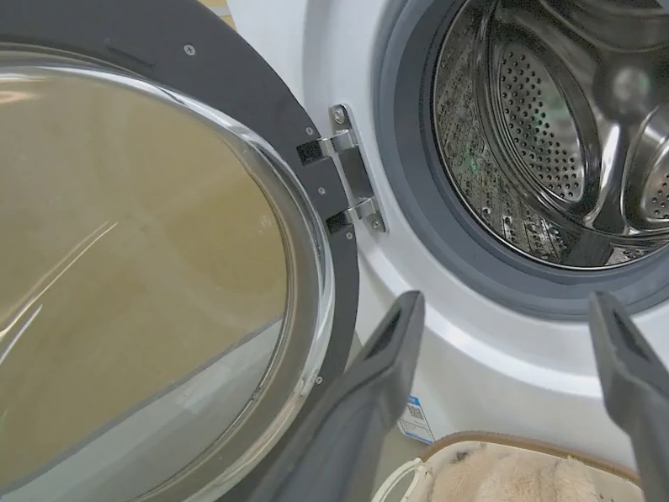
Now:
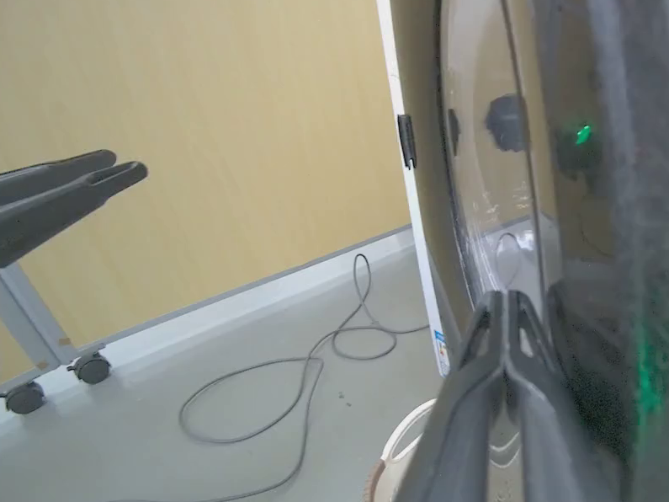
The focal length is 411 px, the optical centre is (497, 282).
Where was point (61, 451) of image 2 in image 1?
out of view
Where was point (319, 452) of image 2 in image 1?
out of view
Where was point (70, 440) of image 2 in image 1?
out of view
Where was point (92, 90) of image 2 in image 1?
out of view
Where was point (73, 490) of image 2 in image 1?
out of view
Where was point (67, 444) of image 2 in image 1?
out of view
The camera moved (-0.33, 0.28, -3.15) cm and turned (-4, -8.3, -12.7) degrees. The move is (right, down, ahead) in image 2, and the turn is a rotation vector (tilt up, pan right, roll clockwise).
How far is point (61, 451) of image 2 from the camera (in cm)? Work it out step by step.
Match in image 1: out of view, so can't triangulate
Depth by eye ≈ 69.9 cm
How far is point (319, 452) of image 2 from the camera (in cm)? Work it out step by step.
Match in image 1: out of view, so can't triangulate
Depth by eye ≈ 67.9 cm
